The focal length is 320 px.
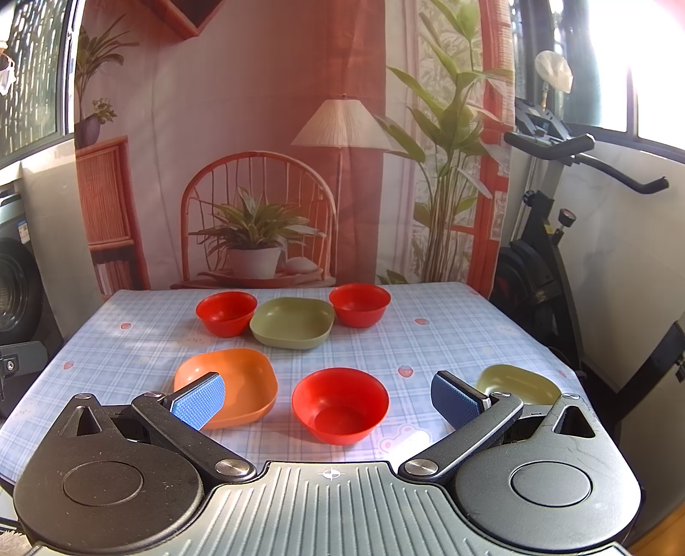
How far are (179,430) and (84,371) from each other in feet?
1.902

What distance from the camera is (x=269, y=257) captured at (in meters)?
0.845

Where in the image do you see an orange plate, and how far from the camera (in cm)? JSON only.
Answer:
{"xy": [233, 381], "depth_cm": 47.1}

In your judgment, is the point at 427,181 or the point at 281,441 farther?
the point at 427,181

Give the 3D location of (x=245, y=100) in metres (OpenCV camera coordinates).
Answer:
(-0.199, -0.476, 0.643)

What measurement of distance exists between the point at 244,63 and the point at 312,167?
0.326 m

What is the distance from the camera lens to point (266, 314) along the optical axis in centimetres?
60.8

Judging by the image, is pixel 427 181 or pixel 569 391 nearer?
pixel 569 391

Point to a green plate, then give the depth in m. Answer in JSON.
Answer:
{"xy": [292, 321], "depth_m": 0.616}

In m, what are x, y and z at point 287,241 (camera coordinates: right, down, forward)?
(-0.108, -0.150, 0.832)

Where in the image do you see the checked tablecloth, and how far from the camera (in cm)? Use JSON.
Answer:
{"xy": [450, 334], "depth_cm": 59.1}

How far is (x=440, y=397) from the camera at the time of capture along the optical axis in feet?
0.379

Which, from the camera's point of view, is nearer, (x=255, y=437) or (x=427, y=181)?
(x=255, y=437)

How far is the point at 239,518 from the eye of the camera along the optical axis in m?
0.042

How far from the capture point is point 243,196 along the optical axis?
0.759 metres

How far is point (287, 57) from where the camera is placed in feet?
1.964

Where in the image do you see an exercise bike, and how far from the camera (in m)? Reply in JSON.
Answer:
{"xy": [552, 240], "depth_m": 0.763}

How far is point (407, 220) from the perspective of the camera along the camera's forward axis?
32.88 inches

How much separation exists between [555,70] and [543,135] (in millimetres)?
570

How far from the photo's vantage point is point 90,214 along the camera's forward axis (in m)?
0.716

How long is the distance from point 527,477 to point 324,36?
85.4 centimetres
